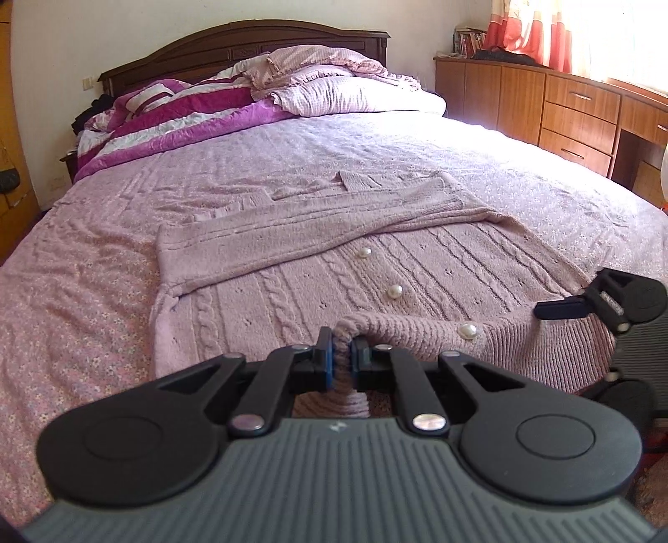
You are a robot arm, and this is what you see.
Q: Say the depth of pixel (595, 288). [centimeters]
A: Somewhere near 19.1 centimeters.
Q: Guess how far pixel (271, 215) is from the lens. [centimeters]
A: Depth: 41.3 centimeters.
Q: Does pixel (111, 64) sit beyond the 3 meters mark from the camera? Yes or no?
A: No.
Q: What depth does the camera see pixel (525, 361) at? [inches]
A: Depth: 8.1 inches.
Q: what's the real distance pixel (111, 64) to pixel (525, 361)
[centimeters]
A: 258.8 centimeters or so.
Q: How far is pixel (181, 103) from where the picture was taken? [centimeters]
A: I'd say 142.6 centimeters.
